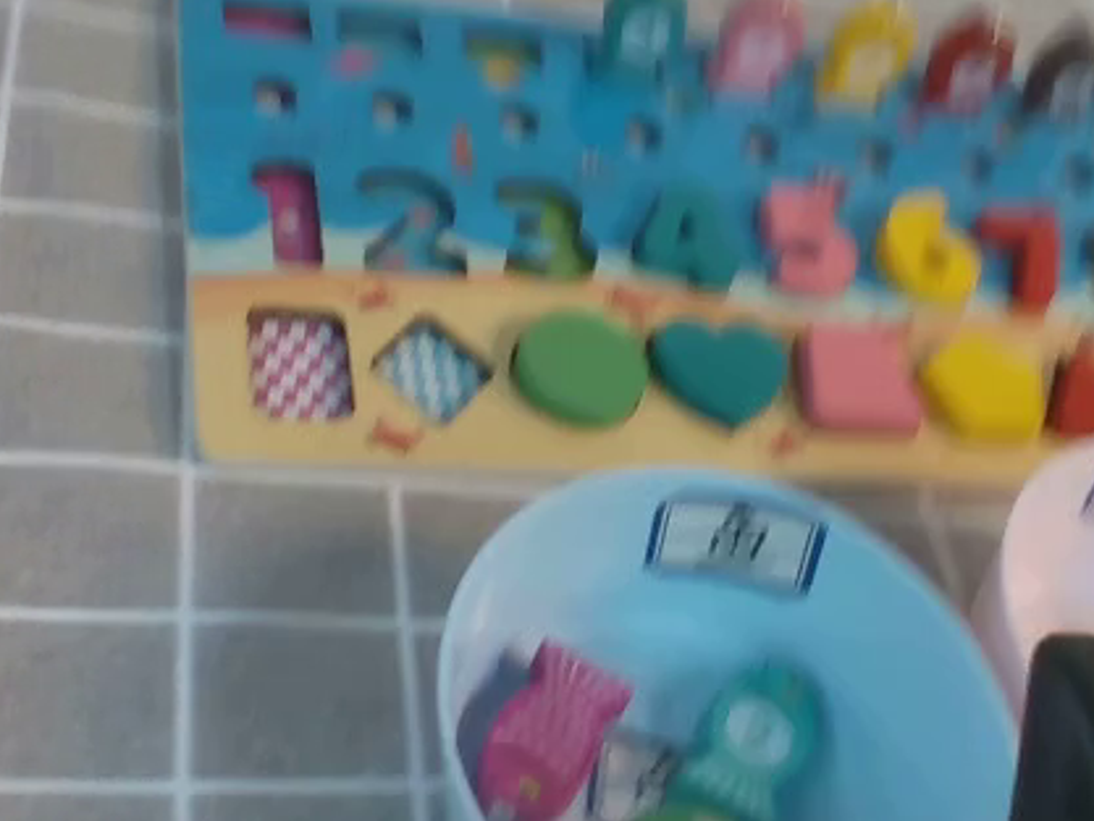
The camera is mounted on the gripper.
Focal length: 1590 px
The real width of the small round green disc located at <581, 368> is roughly 3.3 cm.
The teal heart located at <728, 371> is approximately 3.5 cm in width.
The estimated depth of the board located at <418, 179> from the camera is 43.5 cm.
